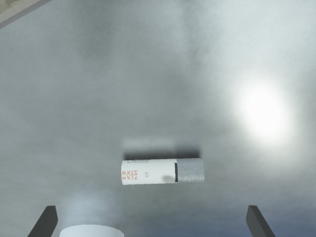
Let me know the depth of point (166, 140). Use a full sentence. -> In this image, the depth of point (166, 140) is roughly 19.1 cm.
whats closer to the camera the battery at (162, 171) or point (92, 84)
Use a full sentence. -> Of the battery at (162, 171) and point (92, 84), the one in front from the camera's view is point (92, 84).
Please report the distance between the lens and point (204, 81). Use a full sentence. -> The distance between the camera and point (204, 81) comes out to 14.9 cm.
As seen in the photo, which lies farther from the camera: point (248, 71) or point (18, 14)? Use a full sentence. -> Of point (248, 71) and point (18, 14), the one farther from the camera is point (248, 71).
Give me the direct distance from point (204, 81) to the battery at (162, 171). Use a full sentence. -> A string stretched from point (204, 81) to the battery at (162, 171) would measure 8.6 cm.
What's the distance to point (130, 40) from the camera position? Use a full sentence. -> The estimated depth of point (130, 40) from the camera is 12.8 cm.
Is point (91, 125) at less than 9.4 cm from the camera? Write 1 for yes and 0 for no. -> 0
